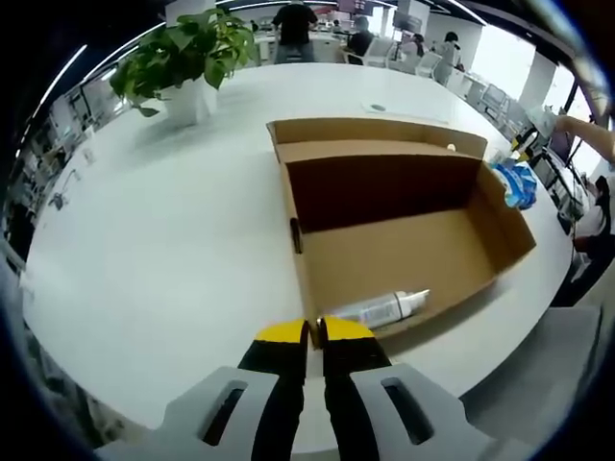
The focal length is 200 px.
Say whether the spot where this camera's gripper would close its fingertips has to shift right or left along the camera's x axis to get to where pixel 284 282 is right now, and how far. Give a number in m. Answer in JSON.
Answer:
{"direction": "left", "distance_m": 0.029}

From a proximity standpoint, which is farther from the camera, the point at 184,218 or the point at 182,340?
the point at 184,218

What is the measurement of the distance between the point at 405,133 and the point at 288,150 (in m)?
0.234

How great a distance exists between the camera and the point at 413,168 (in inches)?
8.30

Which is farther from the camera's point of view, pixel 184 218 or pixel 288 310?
pixel 184 218

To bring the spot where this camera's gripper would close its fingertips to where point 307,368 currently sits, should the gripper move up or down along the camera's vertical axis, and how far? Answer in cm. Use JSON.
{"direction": "down", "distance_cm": 8.3}

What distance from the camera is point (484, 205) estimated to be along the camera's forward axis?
227 millimetres

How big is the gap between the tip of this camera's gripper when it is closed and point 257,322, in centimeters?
9.2

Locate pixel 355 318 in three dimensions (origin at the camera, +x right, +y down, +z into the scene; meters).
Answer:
(0.035, 0.077, 0.160)

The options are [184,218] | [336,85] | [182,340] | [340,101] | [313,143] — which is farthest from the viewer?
[336,85]

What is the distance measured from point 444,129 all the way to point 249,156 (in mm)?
355

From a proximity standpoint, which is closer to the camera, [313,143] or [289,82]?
[313,143]

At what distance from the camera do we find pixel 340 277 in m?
0.210

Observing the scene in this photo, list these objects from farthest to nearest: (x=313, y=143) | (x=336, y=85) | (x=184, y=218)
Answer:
(x=336, y=85)
(x=313, y=143)
(x=184, y=218)

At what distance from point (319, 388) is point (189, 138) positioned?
0.498m

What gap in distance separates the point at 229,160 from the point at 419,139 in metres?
0.363

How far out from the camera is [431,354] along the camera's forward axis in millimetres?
163

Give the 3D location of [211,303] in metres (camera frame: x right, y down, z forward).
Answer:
(-0.111, 0.081, 0.189)

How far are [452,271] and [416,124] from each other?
0.283 m

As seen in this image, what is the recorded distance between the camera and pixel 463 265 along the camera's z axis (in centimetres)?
21.8

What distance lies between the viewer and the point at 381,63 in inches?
76.28

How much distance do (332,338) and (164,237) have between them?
10.46 inches

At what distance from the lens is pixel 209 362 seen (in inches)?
6.08

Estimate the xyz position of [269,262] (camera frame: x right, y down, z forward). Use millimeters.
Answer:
(-50, 37, 218)

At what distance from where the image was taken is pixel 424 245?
9.20 inches

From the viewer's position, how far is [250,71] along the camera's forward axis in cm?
65.7

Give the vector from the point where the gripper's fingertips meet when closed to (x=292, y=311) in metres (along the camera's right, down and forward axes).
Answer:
(-0.020, 0.033, 0.066)
